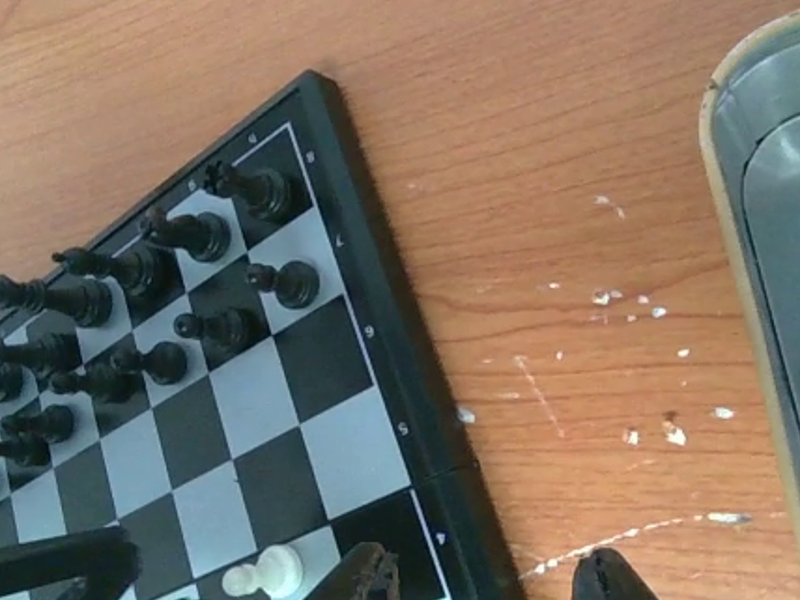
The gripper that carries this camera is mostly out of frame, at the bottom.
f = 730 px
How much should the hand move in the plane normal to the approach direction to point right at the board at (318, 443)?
left 5.4 cm / down 6.4 cm

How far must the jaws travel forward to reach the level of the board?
11.5 cm

